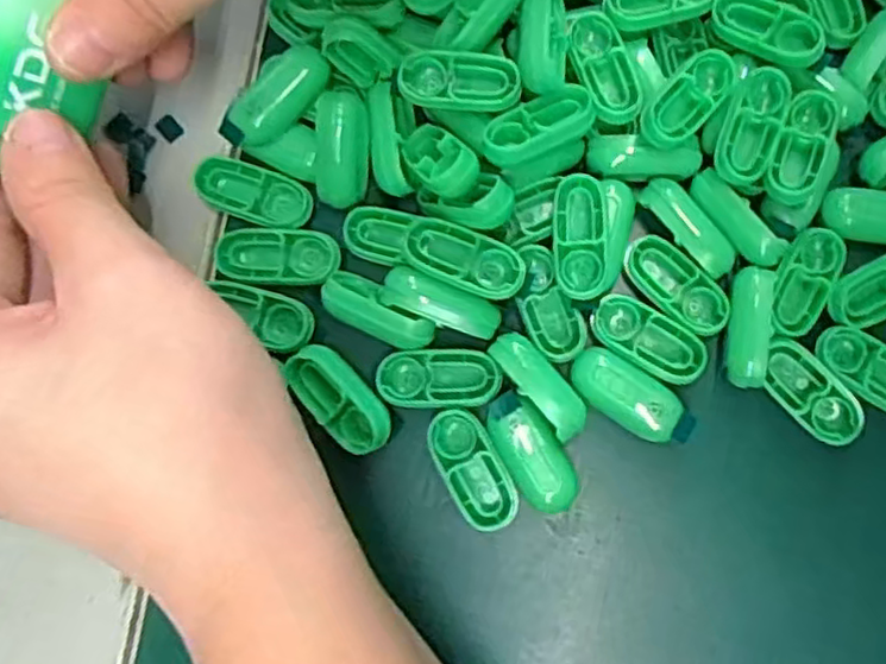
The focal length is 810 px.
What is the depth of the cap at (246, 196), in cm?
23.4
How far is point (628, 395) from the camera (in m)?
0.219
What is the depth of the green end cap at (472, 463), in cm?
21.9
